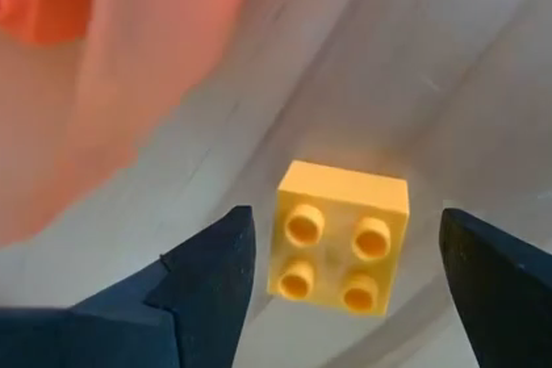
Query: Current distance from fingertips to the yellow block? Spell it out.
Result: one centimetre
